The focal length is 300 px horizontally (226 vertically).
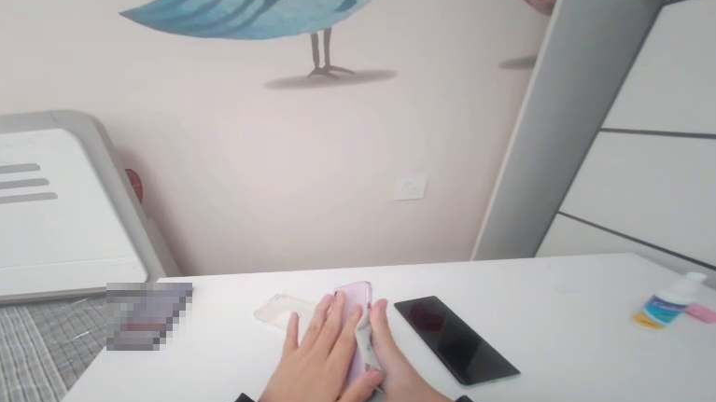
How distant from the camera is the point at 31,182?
0.53 metres

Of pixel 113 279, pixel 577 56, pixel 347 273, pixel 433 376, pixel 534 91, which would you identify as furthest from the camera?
pixel 534 91

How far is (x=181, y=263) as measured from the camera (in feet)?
2.90

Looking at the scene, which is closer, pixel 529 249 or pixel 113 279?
pixel 113 279

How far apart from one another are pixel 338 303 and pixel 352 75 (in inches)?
28.08

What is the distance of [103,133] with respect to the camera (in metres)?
0.56

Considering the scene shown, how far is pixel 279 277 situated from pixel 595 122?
75.9 centimetres

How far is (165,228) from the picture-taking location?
810 millimetres

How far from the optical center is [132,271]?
646mm

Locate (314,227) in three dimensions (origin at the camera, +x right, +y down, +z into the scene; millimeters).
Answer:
(-143, 112, 927)

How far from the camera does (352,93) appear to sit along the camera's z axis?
2.648 feet

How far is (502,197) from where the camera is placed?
96.7 cm

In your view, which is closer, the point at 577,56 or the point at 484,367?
the point at 484,367

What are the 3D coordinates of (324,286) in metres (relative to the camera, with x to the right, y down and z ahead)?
(-0.059, 0.198, 0.492)

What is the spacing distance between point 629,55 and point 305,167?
2.169 ft

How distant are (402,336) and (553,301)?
246 mm

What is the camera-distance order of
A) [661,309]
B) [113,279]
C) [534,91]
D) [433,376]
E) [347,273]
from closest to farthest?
[433,376] → [661,309] → [347,273] → [113,279] → [534,91]

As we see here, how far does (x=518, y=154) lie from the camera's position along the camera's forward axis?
0.91 meters

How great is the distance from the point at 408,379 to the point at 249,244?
31.05 inches

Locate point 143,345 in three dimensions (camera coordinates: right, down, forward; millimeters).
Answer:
(-316, 282, 344)

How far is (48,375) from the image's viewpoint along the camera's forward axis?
397mm

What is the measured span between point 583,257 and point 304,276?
1.723ft

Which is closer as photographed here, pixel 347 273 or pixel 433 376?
pixel 433 376
